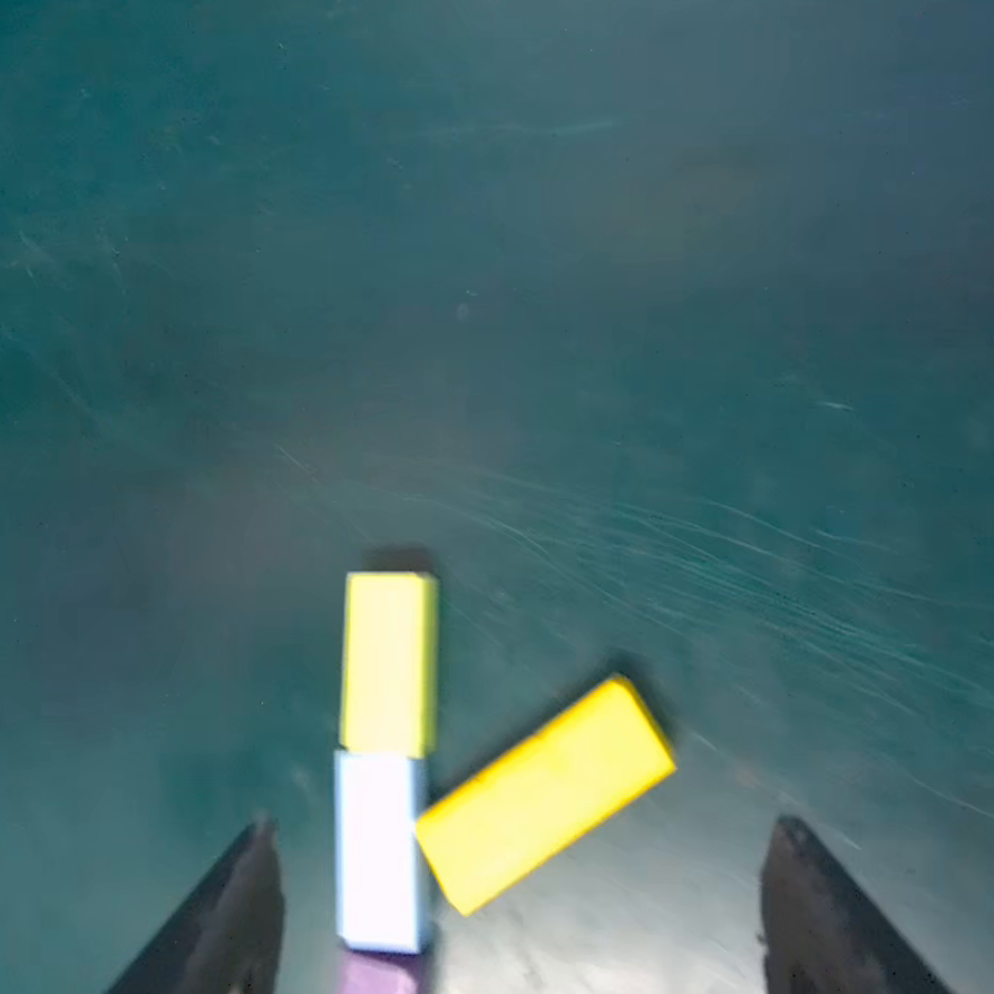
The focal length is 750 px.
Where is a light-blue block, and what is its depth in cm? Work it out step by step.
Pixel: (382, 879)
Edge pixels: (336, 852), (419, 851)
Size in the image = sqrt((419 - 336)**2 + (852 - 851)**2) = 83 px
True size ~ 3.1 cm
Distance from the camera = focal length * true size / size in the image = 750 * 3.1 / 83 = 28.0 cm
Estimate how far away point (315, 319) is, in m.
0.33
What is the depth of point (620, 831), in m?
0.26
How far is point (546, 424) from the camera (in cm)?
29.3
